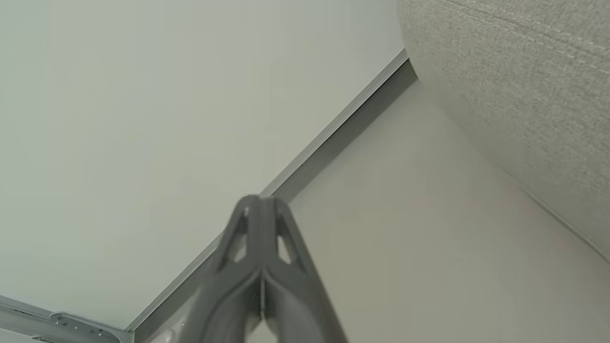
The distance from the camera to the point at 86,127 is 591 millimeters.
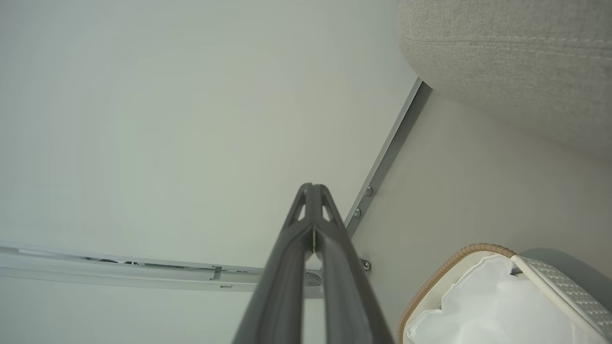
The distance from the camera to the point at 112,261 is 729 millimeters.
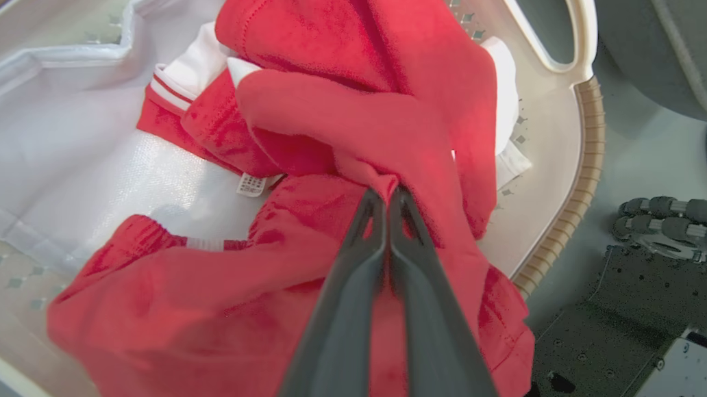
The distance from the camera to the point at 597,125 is 175 millimeters.
